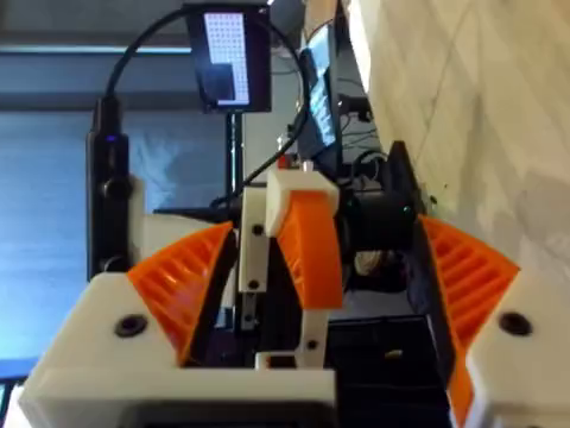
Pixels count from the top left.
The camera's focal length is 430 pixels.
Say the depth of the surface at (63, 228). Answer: 217.4 cm from the camera.
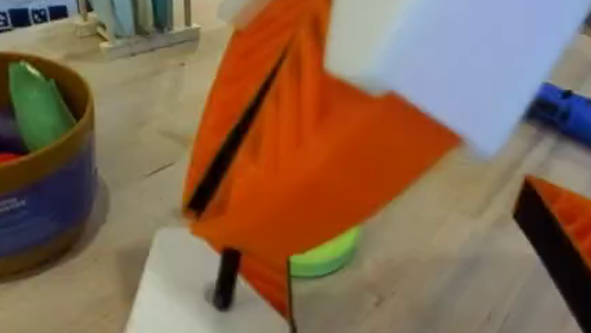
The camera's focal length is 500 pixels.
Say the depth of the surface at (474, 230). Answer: 42.5 cm from the camera.
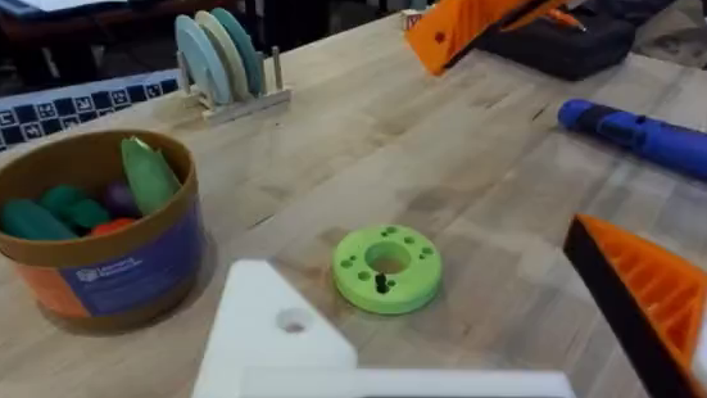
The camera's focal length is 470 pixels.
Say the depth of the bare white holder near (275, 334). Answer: 10.6 cm from the camera.
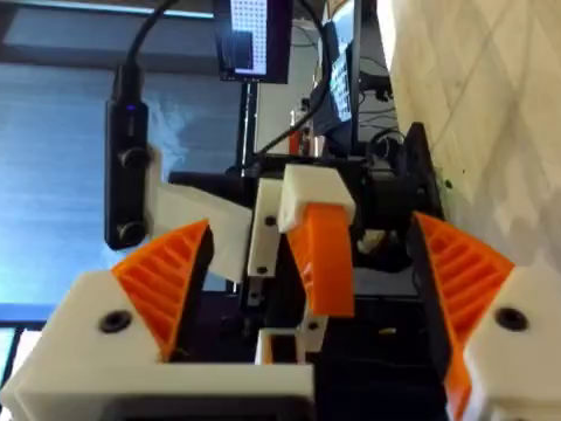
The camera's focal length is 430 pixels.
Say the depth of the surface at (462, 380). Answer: 10.4 cm from the camera.
